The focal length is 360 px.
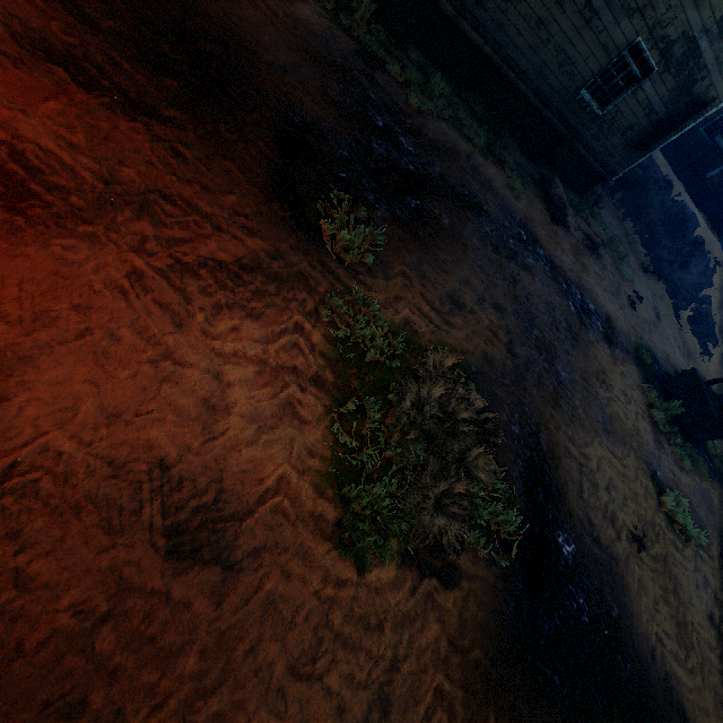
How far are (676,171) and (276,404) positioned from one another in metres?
27.3

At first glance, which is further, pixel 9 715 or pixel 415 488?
pixel 415 488

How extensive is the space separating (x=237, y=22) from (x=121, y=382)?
5122mm

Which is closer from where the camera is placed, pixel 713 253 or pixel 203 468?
pixel 203 468

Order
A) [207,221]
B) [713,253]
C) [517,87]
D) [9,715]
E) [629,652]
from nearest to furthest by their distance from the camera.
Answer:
1. [9,715]
2. [207,221]
3. [629,652]
4. [517,87]
5. [713,253]

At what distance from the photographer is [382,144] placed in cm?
586

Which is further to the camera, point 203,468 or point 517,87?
point 517,87

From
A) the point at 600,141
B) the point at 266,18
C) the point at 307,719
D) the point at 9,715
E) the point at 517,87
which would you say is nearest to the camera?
the point at 9,715

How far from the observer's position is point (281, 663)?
225 cm

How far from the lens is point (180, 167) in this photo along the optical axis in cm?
328

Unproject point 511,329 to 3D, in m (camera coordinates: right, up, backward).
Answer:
(2.49, 0.54, -6.02)

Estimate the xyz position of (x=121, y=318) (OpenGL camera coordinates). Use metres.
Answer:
(-1.66, 0.30, -2.50)

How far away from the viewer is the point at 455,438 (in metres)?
3.69

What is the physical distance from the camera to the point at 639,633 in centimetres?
470

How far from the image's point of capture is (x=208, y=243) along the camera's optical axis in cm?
314

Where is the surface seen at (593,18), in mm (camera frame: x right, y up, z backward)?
(5649, 8343, -8797)

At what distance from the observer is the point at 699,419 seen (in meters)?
9.44

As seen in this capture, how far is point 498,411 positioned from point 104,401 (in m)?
4.19

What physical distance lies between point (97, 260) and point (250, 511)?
206cm

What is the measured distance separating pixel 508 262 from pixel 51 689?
7767 mm

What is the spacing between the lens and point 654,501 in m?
6.55

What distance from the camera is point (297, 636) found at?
2379 millimetres

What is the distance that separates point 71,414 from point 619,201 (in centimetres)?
2275
